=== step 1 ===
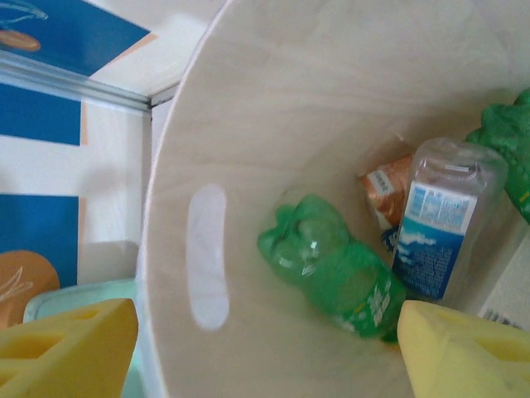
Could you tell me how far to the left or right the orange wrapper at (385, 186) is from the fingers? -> Right: 0.102 m
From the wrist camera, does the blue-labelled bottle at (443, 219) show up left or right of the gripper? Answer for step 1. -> Right
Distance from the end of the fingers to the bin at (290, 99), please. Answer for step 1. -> 0.139 m
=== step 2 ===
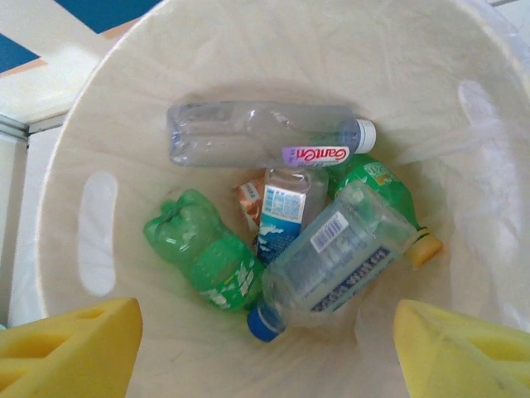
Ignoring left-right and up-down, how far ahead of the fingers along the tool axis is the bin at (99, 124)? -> 0.152 m
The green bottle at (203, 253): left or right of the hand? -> Left
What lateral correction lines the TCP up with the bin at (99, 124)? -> Left: 0.116 m
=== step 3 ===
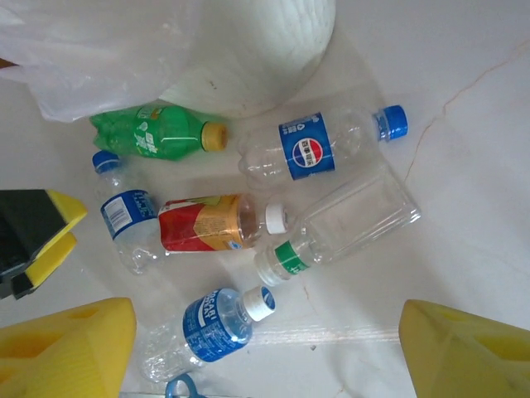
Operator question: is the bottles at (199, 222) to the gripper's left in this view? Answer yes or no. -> Yes
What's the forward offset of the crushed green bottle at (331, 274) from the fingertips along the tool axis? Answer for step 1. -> 0.102 m
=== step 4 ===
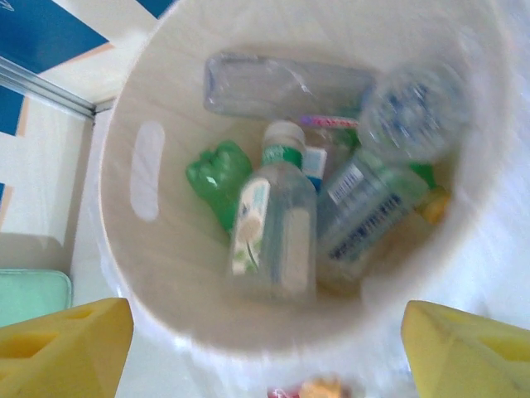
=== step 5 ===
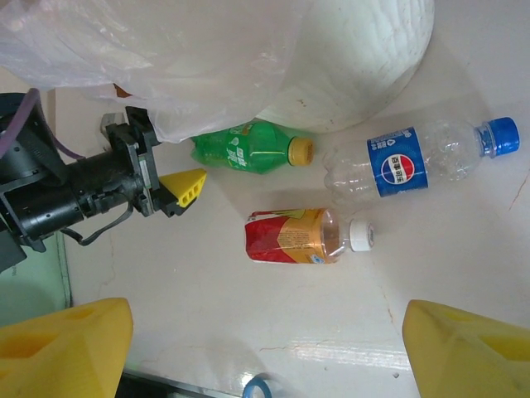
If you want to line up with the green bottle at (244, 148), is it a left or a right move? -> Left
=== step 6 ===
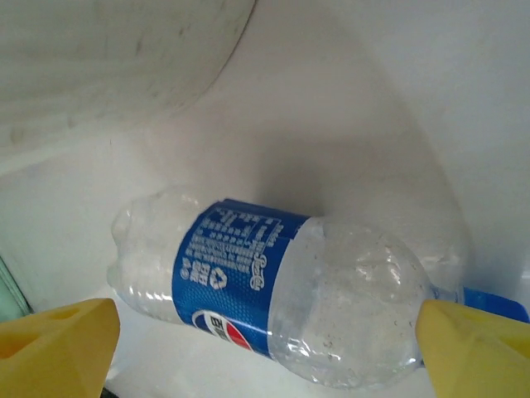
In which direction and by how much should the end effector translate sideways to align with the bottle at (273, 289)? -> Right: 0.002 m
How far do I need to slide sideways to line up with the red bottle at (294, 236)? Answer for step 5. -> Right: 0.027 m
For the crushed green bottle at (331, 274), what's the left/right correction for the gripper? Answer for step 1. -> Right: 0.043 m
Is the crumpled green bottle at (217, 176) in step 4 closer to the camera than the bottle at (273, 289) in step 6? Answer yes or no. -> No
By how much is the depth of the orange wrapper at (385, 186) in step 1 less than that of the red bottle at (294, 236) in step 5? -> 0.046 m
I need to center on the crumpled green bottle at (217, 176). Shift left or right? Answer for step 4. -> Left
